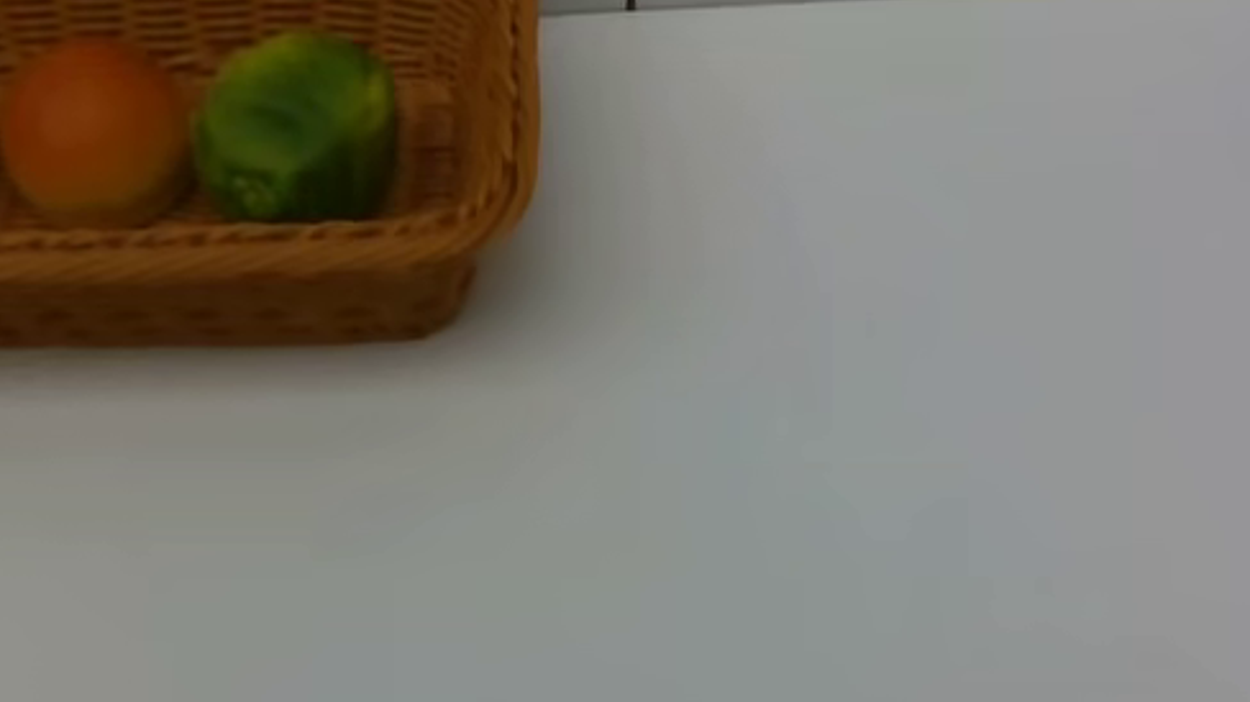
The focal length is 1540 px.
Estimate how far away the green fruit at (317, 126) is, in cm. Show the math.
Physical size ≈ 6.6 cm
Edges: (193, 126), (395, 126)
Size in pixels = 395 - 193 = 202 px
Distance from the camera = focal length · physical size / size in pixels = 1540 · 6.6 / 202 = 50.3 cm
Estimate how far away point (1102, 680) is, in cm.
41.6
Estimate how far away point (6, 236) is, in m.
0.466
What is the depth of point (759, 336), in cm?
50.8
